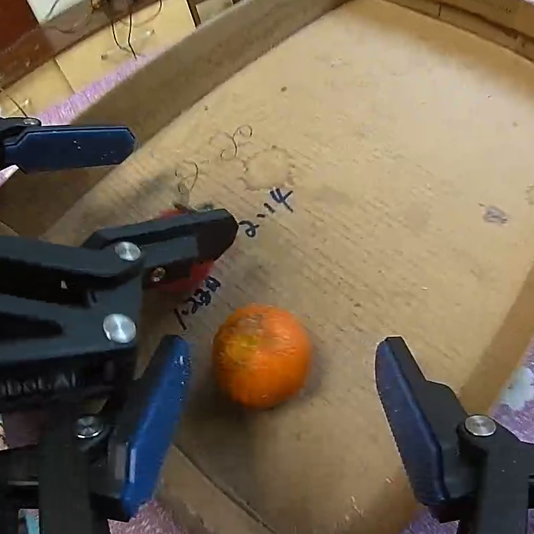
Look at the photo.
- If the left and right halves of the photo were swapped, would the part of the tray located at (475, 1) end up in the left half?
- Yes
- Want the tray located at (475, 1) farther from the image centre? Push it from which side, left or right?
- Left
